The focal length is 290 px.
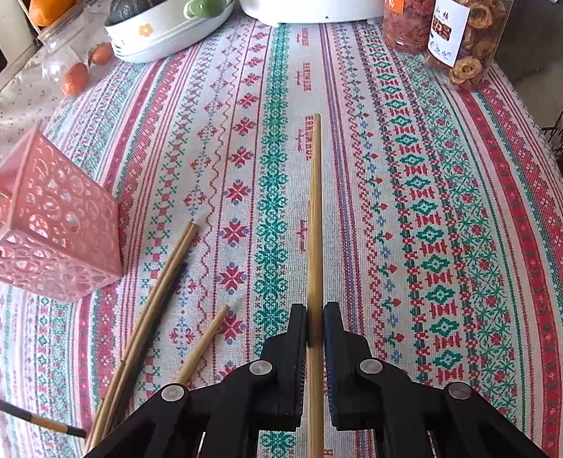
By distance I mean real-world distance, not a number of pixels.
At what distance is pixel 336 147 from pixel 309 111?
42 mm

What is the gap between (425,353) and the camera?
0.124 m

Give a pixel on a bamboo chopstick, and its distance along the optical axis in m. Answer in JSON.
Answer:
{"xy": [314, 209], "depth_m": 0.145}

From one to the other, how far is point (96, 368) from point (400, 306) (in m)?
0.206

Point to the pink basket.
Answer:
[45, 228]

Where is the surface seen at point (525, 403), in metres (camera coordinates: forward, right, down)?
(0.093, 0.133, 0.098)

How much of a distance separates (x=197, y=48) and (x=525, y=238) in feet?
1.198

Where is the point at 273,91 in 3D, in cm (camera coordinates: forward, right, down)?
(21.8, -0.9, -11.3)

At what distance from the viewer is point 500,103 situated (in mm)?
176

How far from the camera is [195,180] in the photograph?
0.198 metres

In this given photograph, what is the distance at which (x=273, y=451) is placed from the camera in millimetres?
119

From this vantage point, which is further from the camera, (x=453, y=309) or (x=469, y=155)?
(x=469, y=155)

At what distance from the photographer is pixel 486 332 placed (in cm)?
11.9

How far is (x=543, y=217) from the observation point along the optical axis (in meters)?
0.131

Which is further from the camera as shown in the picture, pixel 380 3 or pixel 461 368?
pixel 380 3

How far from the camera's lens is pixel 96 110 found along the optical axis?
0.903ft

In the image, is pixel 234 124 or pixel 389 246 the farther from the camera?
pixel 234 124

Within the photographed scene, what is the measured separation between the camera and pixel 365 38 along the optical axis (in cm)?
23.3

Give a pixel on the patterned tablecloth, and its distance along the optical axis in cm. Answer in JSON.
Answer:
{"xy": [430, 191], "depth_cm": 15.9}

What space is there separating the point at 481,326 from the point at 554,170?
148 mm
